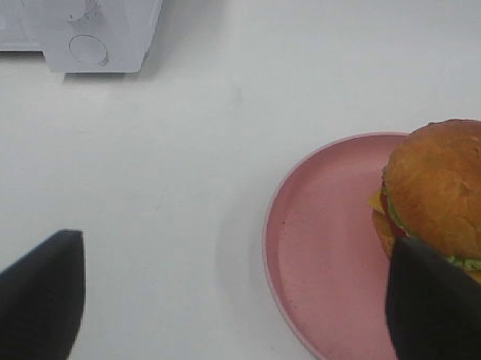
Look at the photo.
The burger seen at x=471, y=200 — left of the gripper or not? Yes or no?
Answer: no
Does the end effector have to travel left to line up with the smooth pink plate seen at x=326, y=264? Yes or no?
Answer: no
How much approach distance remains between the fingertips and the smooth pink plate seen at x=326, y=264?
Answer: 223 millimetres
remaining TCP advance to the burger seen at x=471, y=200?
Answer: 166 millimetres
